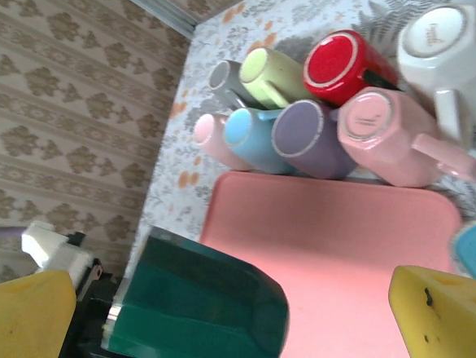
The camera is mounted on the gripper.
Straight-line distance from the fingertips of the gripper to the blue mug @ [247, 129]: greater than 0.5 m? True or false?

false

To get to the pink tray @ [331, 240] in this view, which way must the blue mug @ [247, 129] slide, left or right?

right

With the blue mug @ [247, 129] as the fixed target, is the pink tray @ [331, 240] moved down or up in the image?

up

